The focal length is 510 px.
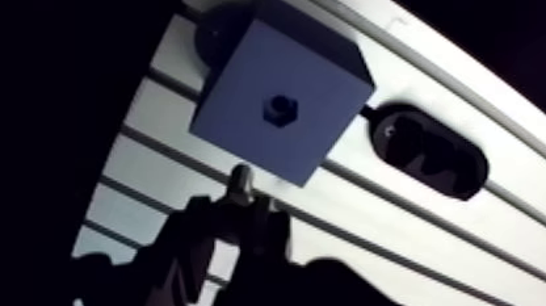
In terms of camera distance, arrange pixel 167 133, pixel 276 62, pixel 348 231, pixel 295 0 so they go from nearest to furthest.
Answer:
pixel 276 62 → pixel 295 0 → pixel 167 133 → pixel 348 231

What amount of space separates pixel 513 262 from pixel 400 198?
14.6 cm

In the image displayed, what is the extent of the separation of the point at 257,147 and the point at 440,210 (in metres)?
0.188

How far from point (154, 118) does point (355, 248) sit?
0.196m

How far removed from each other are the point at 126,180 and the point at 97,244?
7.9cm

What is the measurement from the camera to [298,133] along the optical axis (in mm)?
275

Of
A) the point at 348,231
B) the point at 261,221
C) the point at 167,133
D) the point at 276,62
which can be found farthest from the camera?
the point at 348,231

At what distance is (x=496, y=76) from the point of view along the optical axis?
328 millimetres

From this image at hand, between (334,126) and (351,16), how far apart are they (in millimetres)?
91

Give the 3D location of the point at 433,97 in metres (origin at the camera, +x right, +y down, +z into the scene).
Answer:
(0.112, -0.039, 0.339)

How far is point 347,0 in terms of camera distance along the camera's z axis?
305 millimetres

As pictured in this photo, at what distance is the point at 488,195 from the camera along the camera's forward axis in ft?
1.256

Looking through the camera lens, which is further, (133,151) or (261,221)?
(133,151)

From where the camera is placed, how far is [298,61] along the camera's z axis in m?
0.254

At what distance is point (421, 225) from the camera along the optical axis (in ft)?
1.310

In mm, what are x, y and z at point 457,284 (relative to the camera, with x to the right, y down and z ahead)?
(174, 125, 444)

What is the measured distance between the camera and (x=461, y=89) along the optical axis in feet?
1.125

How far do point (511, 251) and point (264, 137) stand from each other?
0.913ft

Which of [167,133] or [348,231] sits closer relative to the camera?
[167,133]

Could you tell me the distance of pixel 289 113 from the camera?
275 mm

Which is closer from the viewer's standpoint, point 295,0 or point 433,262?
point 295,0

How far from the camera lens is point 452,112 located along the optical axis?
1.131ft

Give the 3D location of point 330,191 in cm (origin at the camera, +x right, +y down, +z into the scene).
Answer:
(4.3, 2.9, 38.1)
